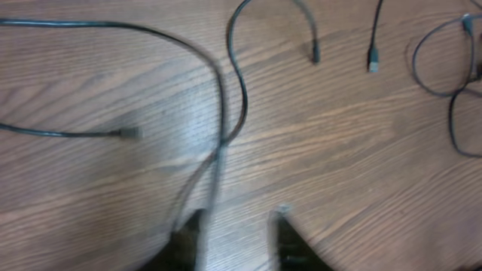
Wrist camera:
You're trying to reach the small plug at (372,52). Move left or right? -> right
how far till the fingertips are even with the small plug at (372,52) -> 0.354 m
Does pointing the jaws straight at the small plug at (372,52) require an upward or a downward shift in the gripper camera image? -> up
